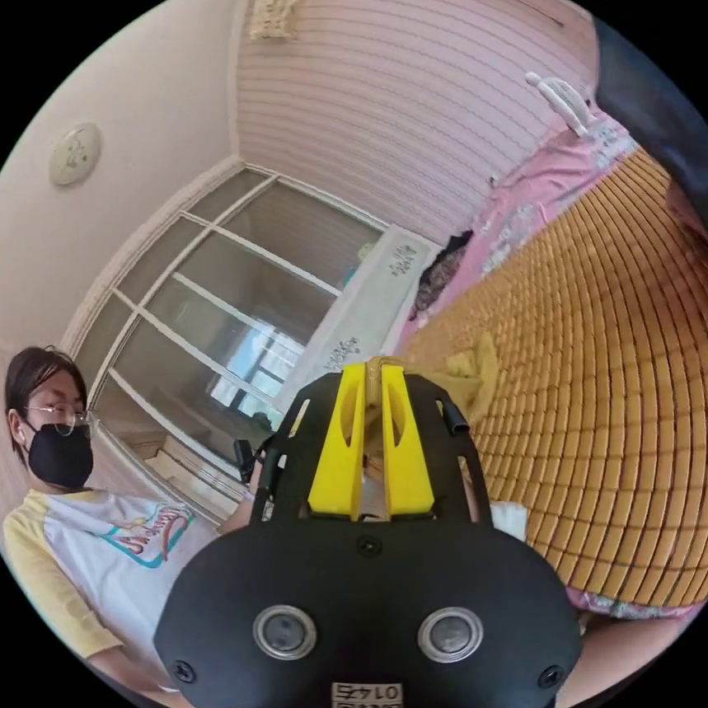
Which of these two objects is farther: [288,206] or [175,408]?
[288,206]

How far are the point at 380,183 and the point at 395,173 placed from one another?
19.1 centimetres

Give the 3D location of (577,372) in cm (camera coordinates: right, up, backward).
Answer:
(38.5, -2.8, -28.1)

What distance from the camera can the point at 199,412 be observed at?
1514mm

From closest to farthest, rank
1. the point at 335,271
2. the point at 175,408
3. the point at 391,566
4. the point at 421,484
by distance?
the point at 391,566 → the point at 421,484 → the point at 175,408 → the point at 335,271

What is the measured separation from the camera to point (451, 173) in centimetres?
145.2

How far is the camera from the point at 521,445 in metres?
0.331

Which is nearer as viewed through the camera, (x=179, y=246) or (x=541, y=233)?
(x=541, y=233)

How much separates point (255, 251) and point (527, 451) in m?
2.248

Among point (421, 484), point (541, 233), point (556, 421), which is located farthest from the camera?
point (541, 233)

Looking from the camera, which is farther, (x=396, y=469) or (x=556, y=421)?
(x=556, y=421)

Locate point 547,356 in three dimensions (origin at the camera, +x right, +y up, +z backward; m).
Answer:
(0.393, -0.001, -0.368)

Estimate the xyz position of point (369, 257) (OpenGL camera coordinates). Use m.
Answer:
(0.132, 0.867, -1.979)

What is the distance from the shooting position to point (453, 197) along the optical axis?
1.621 meters

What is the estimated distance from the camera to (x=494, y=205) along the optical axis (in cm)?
115.3

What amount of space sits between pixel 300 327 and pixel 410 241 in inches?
53.11

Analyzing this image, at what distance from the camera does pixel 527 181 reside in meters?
0.789

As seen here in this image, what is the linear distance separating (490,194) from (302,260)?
66.83 inches

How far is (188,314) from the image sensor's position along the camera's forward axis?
63.96 inches

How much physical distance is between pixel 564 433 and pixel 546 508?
0.123 metres

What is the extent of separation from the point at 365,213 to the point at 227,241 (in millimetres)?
1405

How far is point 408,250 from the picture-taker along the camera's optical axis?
2.038 m

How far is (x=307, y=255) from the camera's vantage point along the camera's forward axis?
205.7cm
